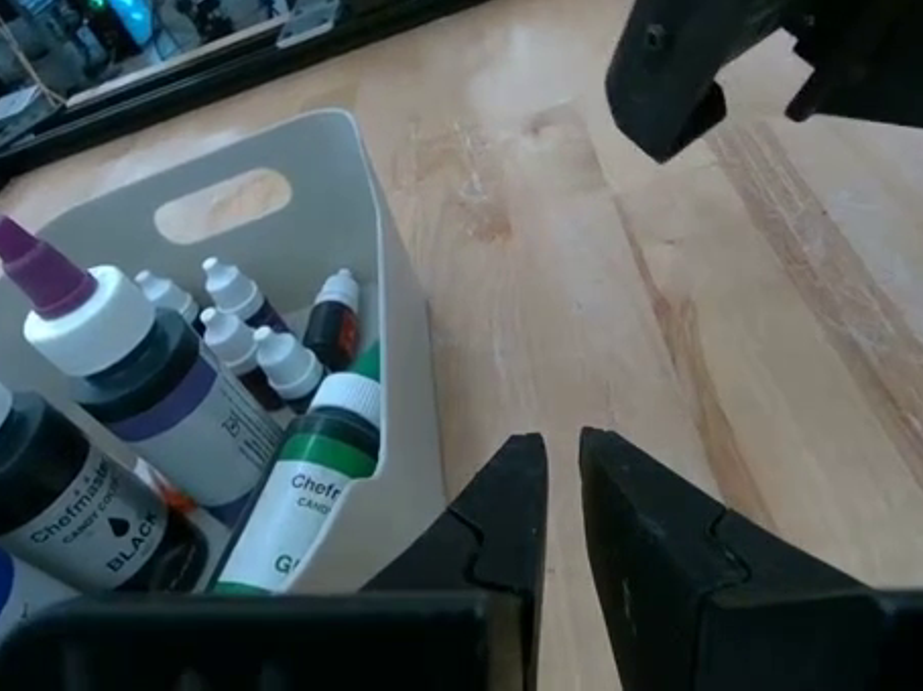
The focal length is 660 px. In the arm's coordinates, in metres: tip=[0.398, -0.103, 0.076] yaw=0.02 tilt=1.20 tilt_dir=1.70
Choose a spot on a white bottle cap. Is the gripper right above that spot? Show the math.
White bottle cap: at (86, 342)
Spot straight below the gripper: (625, 644)
Error right in the image: about -0.109 m
Error up in the image: about 0.047 m
Image right, in the arm's axes = (cos(yaw), sin(yaw)) = (cos(0.02), sin(0.02)) = (1.000, 0.020)
Image up, in the arm's axes = (-sin(yaw), cos(yaw)) = (-0.020, 1.000)
Move = error right * image right + error up * image up = -0.109 * (1.000, 0.020) + 0.047 * (-0.020, 1.000) = (-0.110, 0.045) m
New position = tip + move = (0.398, -0.103) + (-0.110, 0.045) = (0.288, -0.058) m
Distance to move = sqrt((-0.110)^2 + 0.045^2) = 0.119 m
Lined up (within 0.02 m)? 0.119 >= 0.02, so no
